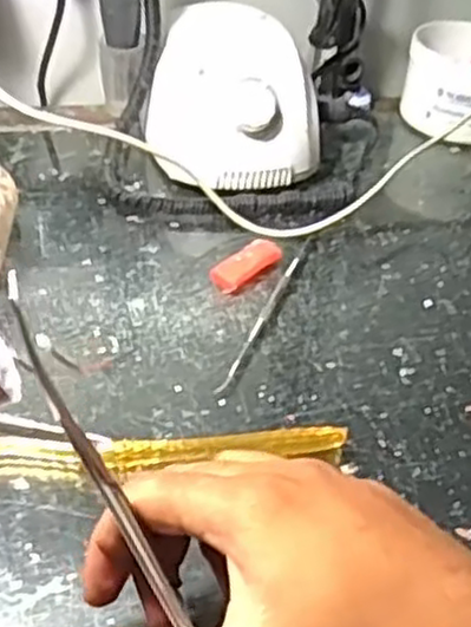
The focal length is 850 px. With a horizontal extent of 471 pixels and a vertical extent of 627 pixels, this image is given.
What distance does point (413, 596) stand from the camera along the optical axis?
0.22 m

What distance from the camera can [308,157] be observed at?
0.55 m

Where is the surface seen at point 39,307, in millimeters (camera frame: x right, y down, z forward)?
(-102, -3, 446)

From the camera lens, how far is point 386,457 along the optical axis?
378mm

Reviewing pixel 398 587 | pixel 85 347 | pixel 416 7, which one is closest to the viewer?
pixel 398 587

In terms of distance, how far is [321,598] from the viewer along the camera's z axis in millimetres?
217

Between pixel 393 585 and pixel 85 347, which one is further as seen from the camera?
pixel 85 347

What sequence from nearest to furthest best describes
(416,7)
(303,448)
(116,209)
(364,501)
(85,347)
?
(364,501), (303,448), (85,347), (116,209), (416,7)

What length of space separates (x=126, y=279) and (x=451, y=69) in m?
0.30

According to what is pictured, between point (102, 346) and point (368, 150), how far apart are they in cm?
28.3

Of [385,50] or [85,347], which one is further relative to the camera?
[385,50]

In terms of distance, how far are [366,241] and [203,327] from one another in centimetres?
13.6

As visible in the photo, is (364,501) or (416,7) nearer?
(364,501)

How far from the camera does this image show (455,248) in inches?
20.69

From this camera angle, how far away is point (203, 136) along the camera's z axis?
540mm

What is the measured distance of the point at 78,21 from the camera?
2.030 feet

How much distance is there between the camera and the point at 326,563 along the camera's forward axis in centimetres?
22.2

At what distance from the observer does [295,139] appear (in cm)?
53.9

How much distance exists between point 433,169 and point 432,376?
25.1 cm

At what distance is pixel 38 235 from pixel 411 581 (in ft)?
1.11

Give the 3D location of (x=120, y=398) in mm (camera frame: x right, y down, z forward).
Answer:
(-53, 40, 396)

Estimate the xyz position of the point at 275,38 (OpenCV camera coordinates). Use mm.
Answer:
(26, -178, 567)

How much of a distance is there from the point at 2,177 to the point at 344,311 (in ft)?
0.63
